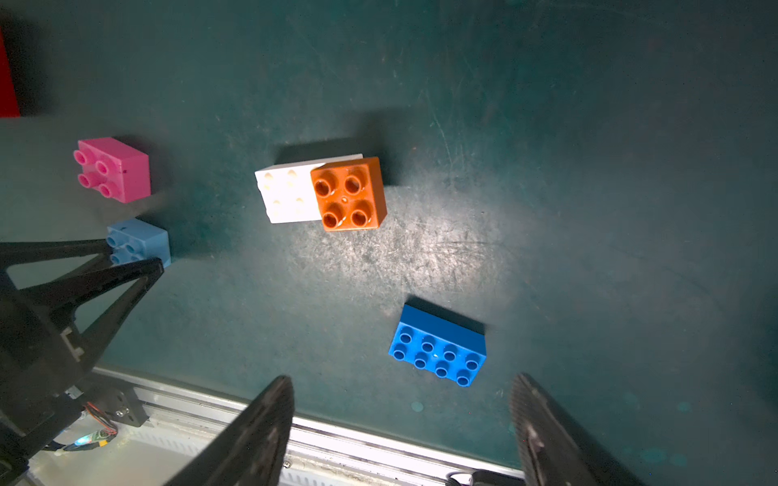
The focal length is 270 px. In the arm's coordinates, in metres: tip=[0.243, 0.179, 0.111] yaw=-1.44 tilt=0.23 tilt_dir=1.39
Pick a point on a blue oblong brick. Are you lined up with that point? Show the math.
Blue oblong brick: at (438, 344)
Spot straight below the gripper: (427, 257)
Offset right in the picture ≈ 0.012 m
Offset up in the picture ≈ -0.054 m
Picture right, in the arm's axes = (cos(yaw), sin(yaw)) = (cos(-1.44), sin(-1.44)) = (0.130, -0.991)
Picture up, in the arm's axes = (-sin(yaw), cos(yaw)) = (0.991, 0.130)
Move = offset right · picture right + offset up · picture up = 0.012 · (0.130, -0.991) + (-0.054) · (0.991, 0.130) = (-0.052, -0.019) m
Target = tip + move = (0.243, 0.179) + (-0.052, -0.019) = (0.191, 0.160) m
Distance to move = √((-0.052)² + (-0.019)²) = 0.055 m
Lined up (within 0.02 m)? 0.055 ≥ 0.02, so no
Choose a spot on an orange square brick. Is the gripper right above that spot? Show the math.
Orange square brick: at (349, 193)
Spot straight below the gripper: (427, 257)
Offset right in the picture ≈ -0.037 m
Offset up in the picture ≈ 0.051 m
Picture right, in the arm's axes = (cos(yaw), sin(yaw)) = (cos(-1.44), sin(-1.44)) = (0.130, -0.991)
Picture up, in the arm's axes = (-sin(yaw), cos(yaw)) = (0.991, 0.130)
Move = offset right · picture right + offset up · picture up = -0.037 · (0.130, -0.991) + 0.051 · (0.991, 0.130) = (0.046, 0.043) m
Target = tip + move = (0.243, 0.179) + (0.046, 0.043) = (0.289, 0.222) m
Distance to move = √(0.046² + 0.043²) = 0.063 m
Lined up (within 0.02 m)? 0.063 ≥ 0.02, so no
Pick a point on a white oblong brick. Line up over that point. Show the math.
White oblong brick: at (284, 196)
Spot straight below the gripper: (427, 257)
Offset right in the picture ≈ -0.088 m
Offset up in the picture ≈ 0.042 m
Picture right, in the arm's axes = (cos(yaw), sin(yaw)) = (cos(-1.44), sin(-1.44)) = (0.130, -0.991)
Picture up, in the arm's axes = (-sin(yaw), cos(yaw)) = (0.991, 0.130)
Move = offset right · picture right + offset up · picture up = -0.088 · (0.130, -0.991) + 0.042 · (0.991, 0.130) = (0.030, 0.093) m
Target = tip + move = (0.243, 0.179) + (0.030, 0.093) = (0.273, 0.272) m
Distance to move = √(0.030² + 0.093²) = 0.098 m
Lined up already (within 0.02 m)? 0.098 ≥ 0.02, so no
